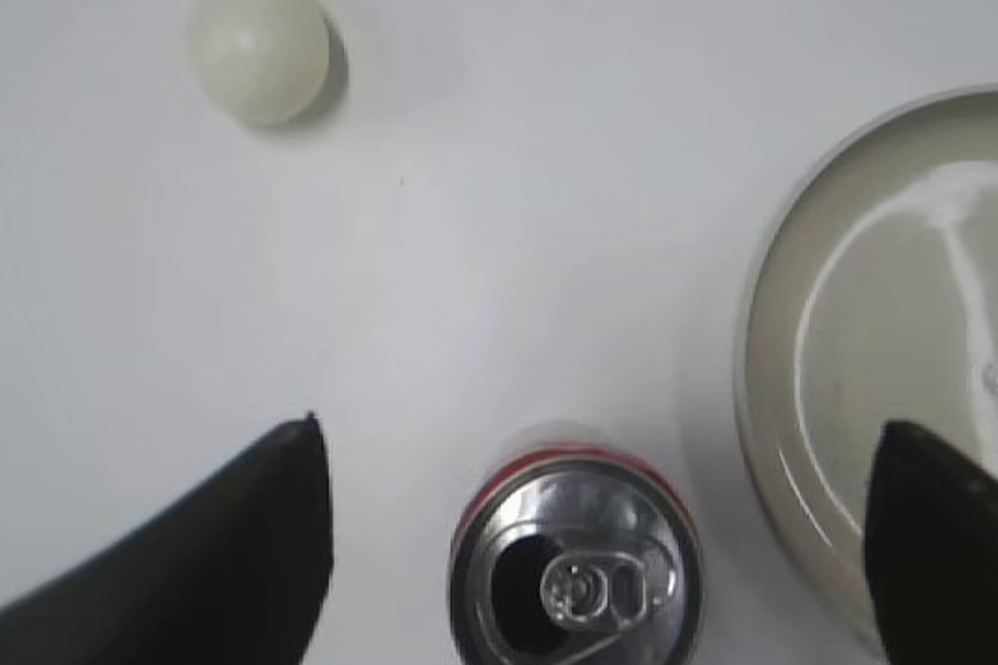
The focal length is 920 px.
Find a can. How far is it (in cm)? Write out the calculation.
Pixel: (574, 559)
Edge pixels: (449, 581), (701, 581)
Span in pixels = 701 - 449 = 252 px
Real span ~ 5.3 cm
Distance = focal length * real span / span in pixels = 920 * 5.3 / 252 = 19.3 cm
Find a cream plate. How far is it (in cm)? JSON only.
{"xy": [965, 279], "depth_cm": 34.2}
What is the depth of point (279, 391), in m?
0.328
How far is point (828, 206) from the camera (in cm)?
33.8
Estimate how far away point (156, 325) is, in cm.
33.0
